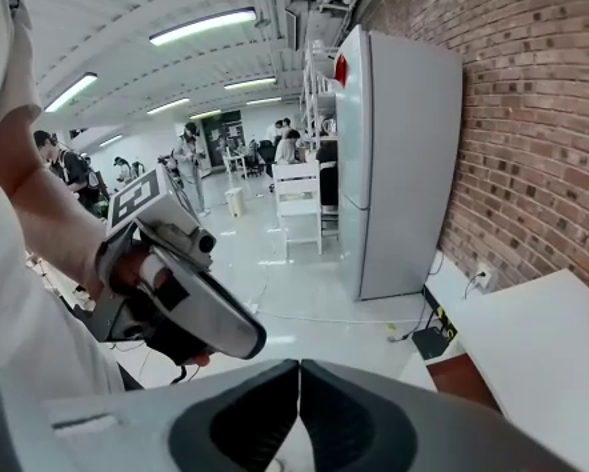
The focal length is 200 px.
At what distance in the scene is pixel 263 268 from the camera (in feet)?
6.077

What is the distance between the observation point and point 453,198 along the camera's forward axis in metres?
1.039

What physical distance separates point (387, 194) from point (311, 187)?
776 mm

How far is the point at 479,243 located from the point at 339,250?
1264 millimetres

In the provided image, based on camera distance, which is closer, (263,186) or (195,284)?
(195,284)

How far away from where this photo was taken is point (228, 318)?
12.1 cm

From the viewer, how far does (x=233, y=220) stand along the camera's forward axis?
10.117 feet

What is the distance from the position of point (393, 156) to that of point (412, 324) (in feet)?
3.310

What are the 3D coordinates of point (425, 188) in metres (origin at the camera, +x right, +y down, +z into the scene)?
(0.711, -0.271, 0.984)

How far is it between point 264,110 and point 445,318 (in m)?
5.925

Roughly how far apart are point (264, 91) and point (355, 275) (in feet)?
18.523

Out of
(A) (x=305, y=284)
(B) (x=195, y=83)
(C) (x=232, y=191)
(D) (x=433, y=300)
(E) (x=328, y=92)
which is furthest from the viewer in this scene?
(B) (x=195, y=83)

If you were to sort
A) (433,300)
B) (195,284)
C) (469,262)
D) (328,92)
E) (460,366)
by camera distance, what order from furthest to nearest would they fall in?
(328,92) → (433,300) → (469,262) → (460,366) → (195,284)

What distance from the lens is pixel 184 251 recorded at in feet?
0.584

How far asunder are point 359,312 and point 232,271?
1.216m

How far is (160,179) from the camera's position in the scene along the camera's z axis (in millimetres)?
157

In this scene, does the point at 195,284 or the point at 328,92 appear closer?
the point at 195,284

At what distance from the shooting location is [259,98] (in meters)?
4.957

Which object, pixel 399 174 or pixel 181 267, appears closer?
pixel 181 267

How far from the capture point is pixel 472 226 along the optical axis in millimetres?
896

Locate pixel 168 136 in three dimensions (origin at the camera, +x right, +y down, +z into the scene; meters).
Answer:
(-3.609, -2.931, 5.087)

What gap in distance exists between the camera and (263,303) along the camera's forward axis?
1.450 m

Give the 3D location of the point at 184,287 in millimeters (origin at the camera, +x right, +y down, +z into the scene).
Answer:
(-75, 34, 124)
